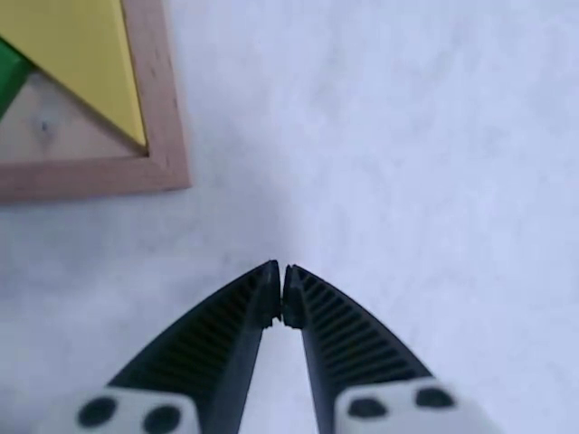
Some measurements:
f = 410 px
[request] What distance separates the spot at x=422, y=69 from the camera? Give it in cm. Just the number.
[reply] 11.0
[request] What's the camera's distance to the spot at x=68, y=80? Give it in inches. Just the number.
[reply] 4.1
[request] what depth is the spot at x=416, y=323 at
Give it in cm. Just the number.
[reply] 13.3
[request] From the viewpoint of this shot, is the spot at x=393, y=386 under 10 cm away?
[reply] Yes.
